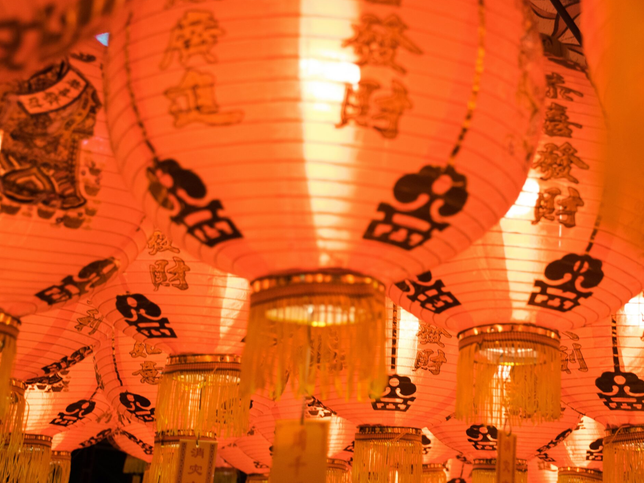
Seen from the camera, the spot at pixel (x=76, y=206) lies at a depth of 1174 mm.
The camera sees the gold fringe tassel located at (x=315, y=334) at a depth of 1135 mm.
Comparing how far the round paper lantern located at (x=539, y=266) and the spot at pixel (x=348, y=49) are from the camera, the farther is the round paper lantern located at (x=539, y=266).
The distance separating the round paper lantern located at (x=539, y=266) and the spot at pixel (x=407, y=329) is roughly 415 mm.
